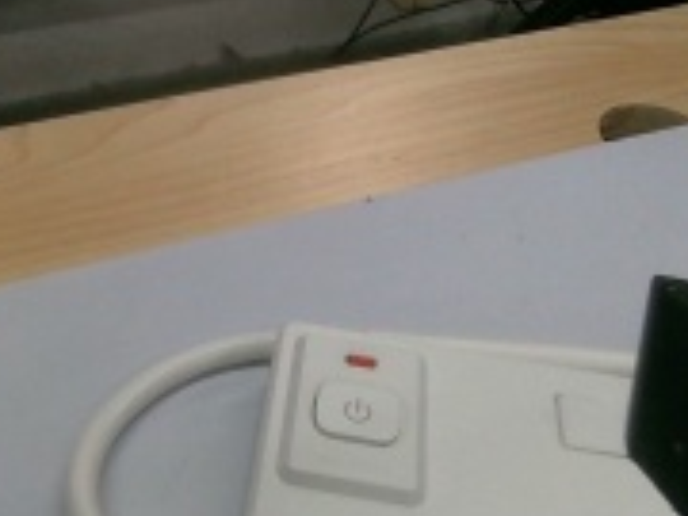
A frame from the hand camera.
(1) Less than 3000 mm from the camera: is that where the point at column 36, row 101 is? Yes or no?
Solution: Yes
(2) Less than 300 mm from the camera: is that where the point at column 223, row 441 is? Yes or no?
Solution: Yes
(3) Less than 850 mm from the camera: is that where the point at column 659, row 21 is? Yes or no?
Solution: Yes
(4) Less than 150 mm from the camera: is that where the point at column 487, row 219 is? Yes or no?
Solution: No
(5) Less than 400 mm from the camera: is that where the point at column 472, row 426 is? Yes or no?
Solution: Yes
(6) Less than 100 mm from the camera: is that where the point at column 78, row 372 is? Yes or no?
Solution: No
